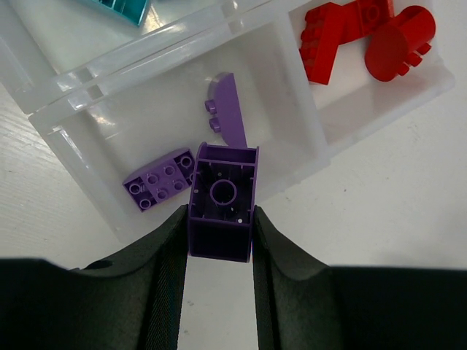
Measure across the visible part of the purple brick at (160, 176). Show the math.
Physical size ≈ 3.3 cm
Endpoints: (153, 162), (172, 196)
Size in the image = sqrt((172 - 153)^2 + (196 - 162)^2) = 39 px
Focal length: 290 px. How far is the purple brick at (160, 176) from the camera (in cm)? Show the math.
Depth = focal length * physical size / size in the image = 290 * 3.3 / 39 = 24.5 cm
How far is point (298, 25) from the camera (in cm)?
26.0
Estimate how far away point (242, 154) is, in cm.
15.0
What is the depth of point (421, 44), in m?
0.245
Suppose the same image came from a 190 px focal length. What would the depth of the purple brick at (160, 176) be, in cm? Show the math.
Depth = focal length * physical size / size in the image = 190 * 3.3 / 39 = 16.1 cm
